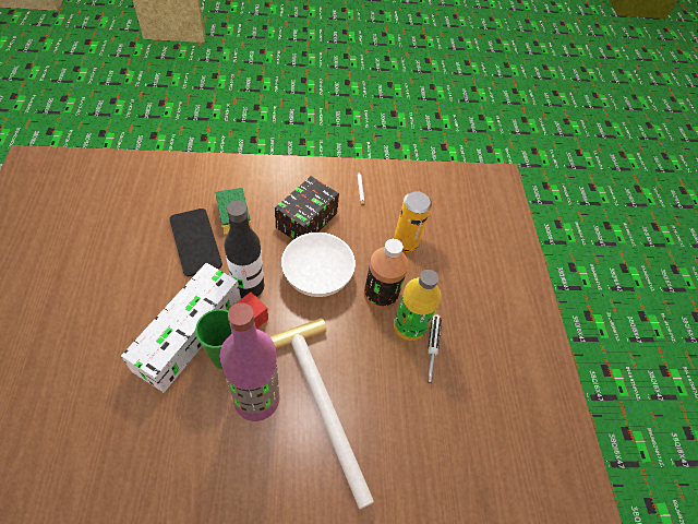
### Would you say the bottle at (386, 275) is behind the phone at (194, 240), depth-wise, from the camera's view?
nope

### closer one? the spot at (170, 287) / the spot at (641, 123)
the spot at (170, 287)

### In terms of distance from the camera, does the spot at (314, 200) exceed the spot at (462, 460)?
yep

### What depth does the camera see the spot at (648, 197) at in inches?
roughly 86 inches

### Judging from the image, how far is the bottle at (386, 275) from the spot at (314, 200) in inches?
roughly 10 inches

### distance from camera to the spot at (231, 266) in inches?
roughly 35 inches

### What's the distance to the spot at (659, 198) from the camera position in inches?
roughly 86 inches

